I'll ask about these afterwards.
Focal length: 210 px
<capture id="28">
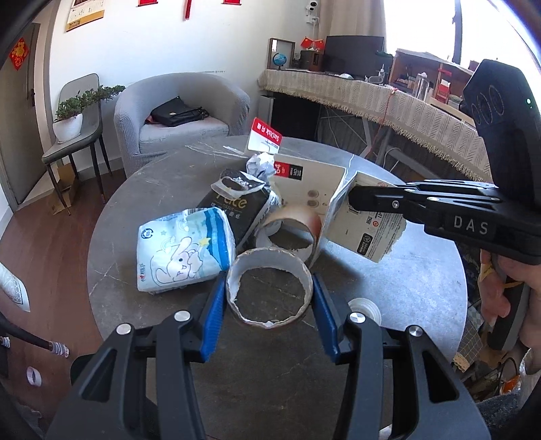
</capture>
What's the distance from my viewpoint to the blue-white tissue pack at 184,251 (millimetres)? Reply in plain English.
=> Relative to the camera, the blue-white tissue pack at 184,251 sits at a depth of 134 mm.
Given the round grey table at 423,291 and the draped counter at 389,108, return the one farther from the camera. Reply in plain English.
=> In this photo, of the round grey table at 423,291 and the draped counter at 389,108, the more distant one is the draped counter.
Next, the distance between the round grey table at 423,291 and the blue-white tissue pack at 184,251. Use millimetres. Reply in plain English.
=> Straight-line distance, the round grey table at 423,291 to the blue-white tissue pack at 184,251: 215 mm.
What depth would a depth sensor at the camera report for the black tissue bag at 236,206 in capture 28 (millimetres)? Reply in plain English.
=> The estimated depth of the black tissue bag at 236,206 in capture 28 from the camera is 166 mm.
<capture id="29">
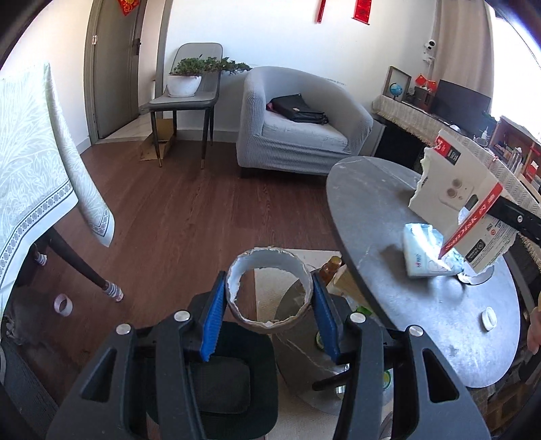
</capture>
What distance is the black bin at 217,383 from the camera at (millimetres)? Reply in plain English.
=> The picture puts the black bin at 217,383 at a depth of 440 mm.
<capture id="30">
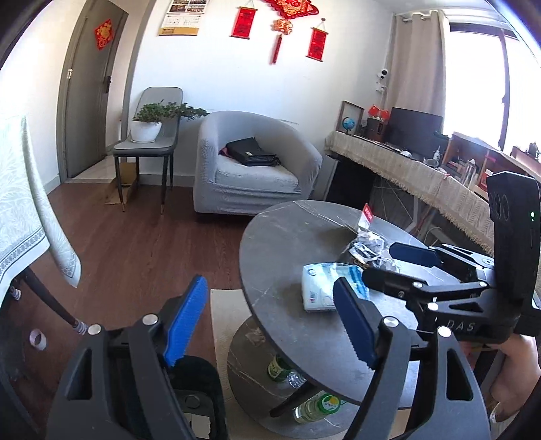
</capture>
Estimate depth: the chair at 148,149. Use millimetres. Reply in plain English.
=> The distance from the camera to the chair at 148,149 is 1005 mm.
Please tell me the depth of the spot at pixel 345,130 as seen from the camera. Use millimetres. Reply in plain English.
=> From the lens, the spot at pixel 345,130 is about 1622 mm away.
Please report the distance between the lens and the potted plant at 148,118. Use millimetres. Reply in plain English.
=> The estimated depth of the potted plant at 148,118 from the camera is 943 mm.
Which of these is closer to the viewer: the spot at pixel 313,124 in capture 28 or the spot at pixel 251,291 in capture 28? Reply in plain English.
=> Between the spot at pixel 313,124 in capture 28 and the spot at pixel 251,291 in capture 28, the one closer to the camera is the spot at pixel 251,291 in capture 28.
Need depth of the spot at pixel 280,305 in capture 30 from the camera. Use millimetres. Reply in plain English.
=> Along the camera's viewing axis, the spot at pixel 280,305 in capture 30 is 215 mm out.
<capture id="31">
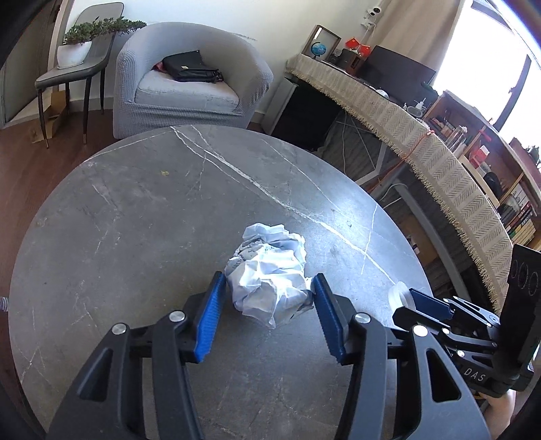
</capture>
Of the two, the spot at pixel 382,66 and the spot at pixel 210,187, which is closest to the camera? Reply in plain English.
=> Of the two, the spot at pixel 382,66 and the spot at pixel 210,187, the one nearest the camera is the spot at pixel 210,187.
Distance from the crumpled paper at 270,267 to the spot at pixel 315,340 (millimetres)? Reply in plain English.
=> A straight line from the spot at pixel 315,340 to the crumpled paper at 270,267 would be 77 mm long.
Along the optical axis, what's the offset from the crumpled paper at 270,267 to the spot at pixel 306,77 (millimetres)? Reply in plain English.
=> The distance from the camera to the spot at pixel 306,77 exceeds that to the crumpled paper at 270,267 by 1017 mm.
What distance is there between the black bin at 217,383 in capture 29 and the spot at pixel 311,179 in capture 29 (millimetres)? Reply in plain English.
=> Taking depth into account, the black bin at 217,383 in capture 29 and the spot at pixel 311,179 in capture 29 are 1230 mm apart.
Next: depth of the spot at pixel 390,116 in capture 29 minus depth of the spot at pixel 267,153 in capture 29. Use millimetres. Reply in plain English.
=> Subtracting the depth of the spot at pixel 267,153 in capture 29 from that of the spot at pixel 390,116 in capture 29 gives 199 mm.
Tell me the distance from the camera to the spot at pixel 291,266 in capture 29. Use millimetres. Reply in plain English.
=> Relative to the camera, the spot at pixel 291,266 in capture 29 sits at a depth of 123 mm.
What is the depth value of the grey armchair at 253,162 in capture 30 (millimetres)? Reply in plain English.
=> The range from the camera to the grey armchair at 253,162 in capture 30 is 1230 mm.
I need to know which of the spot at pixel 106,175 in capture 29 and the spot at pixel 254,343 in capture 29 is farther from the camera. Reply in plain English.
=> As for the spot at pixel 106,175 in capture 29 and the spot at pixel 254,343 in capture 29, the farther away is the spot at pixel 106,175 in capture 29.
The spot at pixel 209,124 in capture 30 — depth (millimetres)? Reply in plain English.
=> The distance between the lens and the spot at pixel 209,124 in capture 30 is 1054 mm.
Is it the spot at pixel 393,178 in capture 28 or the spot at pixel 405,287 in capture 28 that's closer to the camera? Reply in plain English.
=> Of the spot at pixel 393,178 in capture 28 and the spot at pixel 405,287 in capture 28, the camera is closer to the spot at pixel 405,287 in capture 28.
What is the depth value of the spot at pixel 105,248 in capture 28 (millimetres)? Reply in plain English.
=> The spot at pixel 105,248 in capture 28 lies at roughly 154 mm from the camera.
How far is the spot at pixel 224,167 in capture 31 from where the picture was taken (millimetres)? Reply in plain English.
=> The distance between the lens and the spot at pixel 224,167 in capture 31 is 216 mm.
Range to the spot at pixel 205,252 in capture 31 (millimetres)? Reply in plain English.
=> The scene depth at the spot at pixel 205,252 in capture 31 is 145 mm.
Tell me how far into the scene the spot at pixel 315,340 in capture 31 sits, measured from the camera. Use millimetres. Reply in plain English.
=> The range from the camera to the spot at pixel 315,340 in capture 31 is 135 mm.
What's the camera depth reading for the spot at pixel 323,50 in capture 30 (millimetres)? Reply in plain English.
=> From the lens, the spot at pixel 323,50 in capture 30 is about 1244 mm away.
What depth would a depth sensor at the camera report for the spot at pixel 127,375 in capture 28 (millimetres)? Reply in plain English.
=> The z-distance from the camera to the spot at pixel 127,375 in capture 28 is 42 mm.
